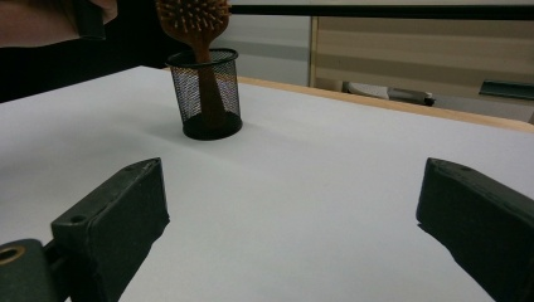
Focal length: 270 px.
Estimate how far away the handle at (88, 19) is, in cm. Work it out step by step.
Real size ≈ 2.3 cm
Edges: (76, 22), (100, 17)
Size in the image = √((100 - 76)² + (22 - 17)²) = 25 px
Distance = focal length × real size / size in the image = 270 × 2.3 / 25 = 24.8 cm
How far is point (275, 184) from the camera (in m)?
0.27
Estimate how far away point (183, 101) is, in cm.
33.7
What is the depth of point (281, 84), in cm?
59.1
